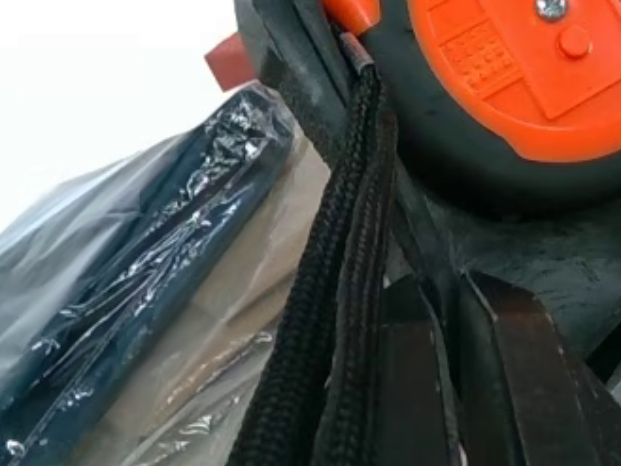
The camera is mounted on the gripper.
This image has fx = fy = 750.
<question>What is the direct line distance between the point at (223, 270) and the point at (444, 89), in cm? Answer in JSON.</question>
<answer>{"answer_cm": 22.2}</answer>
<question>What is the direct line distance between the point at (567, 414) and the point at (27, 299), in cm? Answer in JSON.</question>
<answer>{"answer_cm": 27.2}</answer>
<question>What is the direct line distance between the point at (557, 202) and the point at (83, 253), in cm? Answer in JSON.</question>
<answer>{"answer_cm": 23.9}</answer>
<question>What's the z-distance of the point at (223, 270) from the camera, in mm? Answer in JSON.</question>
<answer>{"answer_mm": 309}</answer>
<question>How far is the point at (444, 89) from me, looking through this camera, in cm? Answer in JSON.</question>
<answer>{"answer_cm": 9.6}</answer>
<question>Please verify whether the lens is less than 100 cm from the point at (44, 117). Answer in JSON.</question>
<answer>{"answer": true}</answer>
